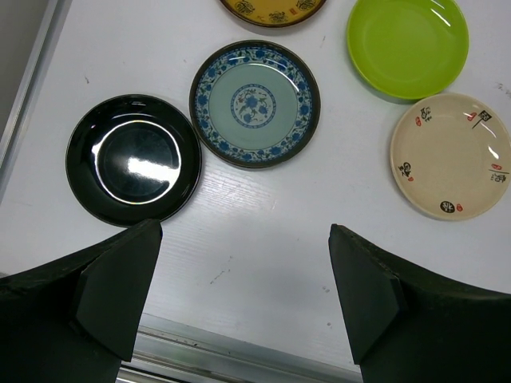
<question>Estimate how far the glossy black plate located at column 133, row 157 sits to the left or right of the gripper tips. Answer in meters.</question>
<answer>0.135 m to the left</answer>
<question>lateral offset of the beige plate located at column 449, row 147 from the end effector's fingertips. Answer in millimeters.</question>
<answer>244 mm to the right</answer>
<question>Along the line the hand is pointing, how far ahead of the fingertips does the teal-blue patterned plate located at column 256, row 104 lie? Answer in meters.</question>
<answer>roughly 0.237 m</answer>
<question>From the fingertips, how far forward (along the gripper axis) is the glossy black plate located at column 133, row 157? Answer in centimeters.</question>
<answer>roughly 17.6 cm</answer>
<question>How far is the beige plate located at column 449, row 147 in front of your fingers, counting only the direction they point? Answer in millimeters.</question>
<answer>roughly 208 mm</answer>
